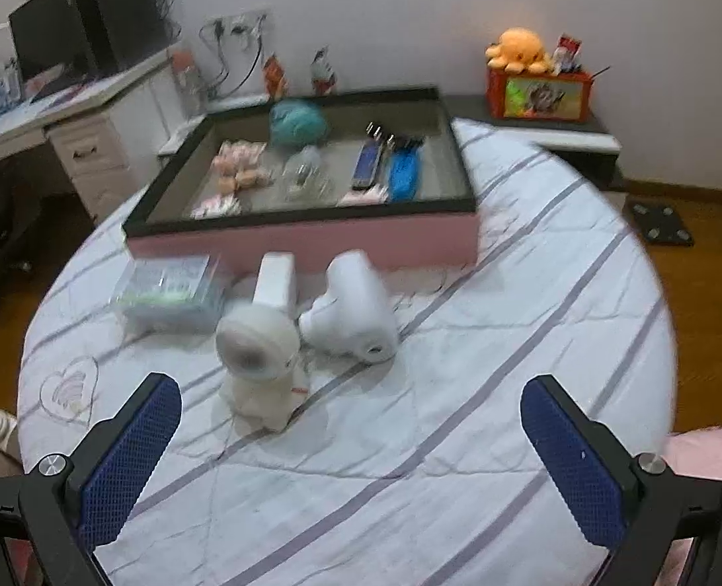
Q: Estimate the camera's range to the spot at pixel column 105, row 170. Report lengths in millimetres.
A: 1079 millimetres
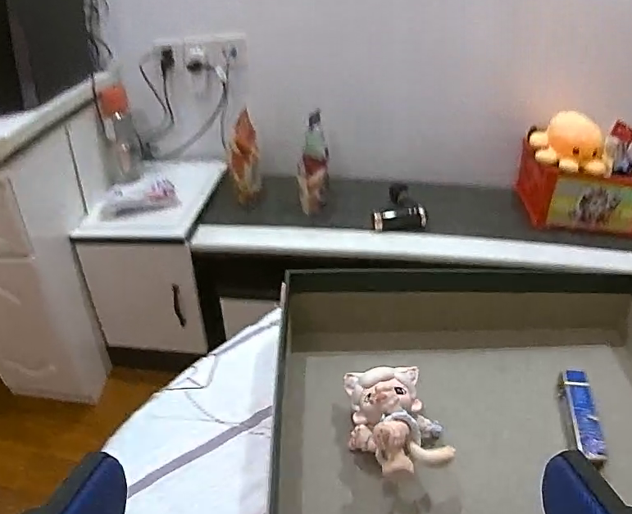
Q: Estimate the camera's range to the figurine at pixel column 393, row 420. Report lengths in millimetres.
A: 254 millimetres
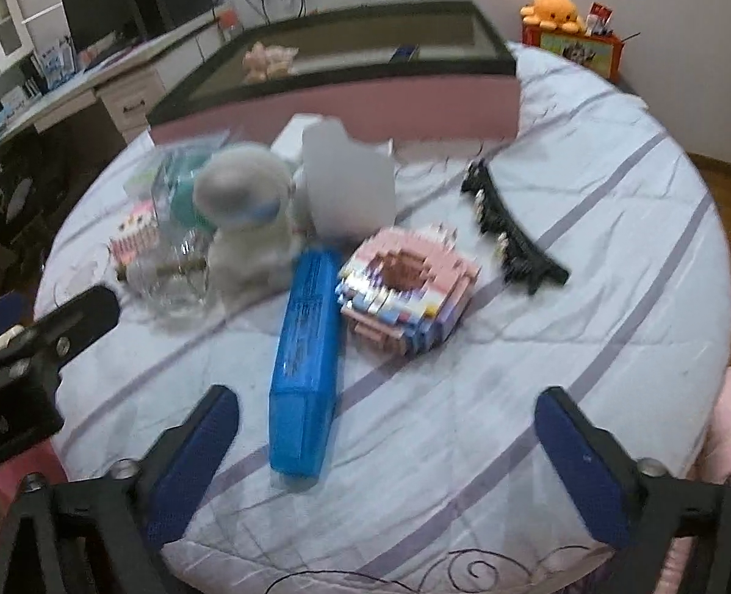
Q: Estimate the camera's range to the black hair clip at pixel column 511, row 229. Report lengths in millimetres.
A: 166 millimetres
